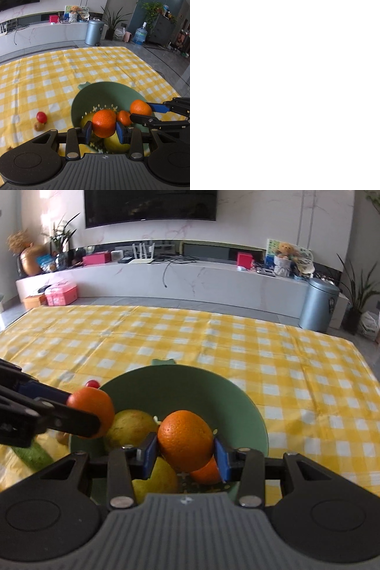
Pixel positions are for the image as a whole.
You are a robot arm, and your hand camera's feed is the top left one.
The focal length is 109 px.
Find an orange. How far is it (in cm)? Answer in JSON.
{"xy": [104, 123], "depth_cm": 14.1}
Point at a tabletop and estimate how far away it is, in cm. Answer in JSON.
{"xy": [46, 73], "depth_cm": 37.0}
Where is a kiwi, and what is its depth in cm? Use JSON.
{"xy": [38, 126], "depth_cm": 22.1}
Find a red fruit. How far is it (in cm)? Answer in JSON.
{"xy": [42, 117], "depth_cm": 23.7}
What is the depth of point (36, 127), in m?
0.22
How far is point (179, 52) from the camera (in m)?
3.60
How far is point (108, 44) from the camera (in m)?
1.76
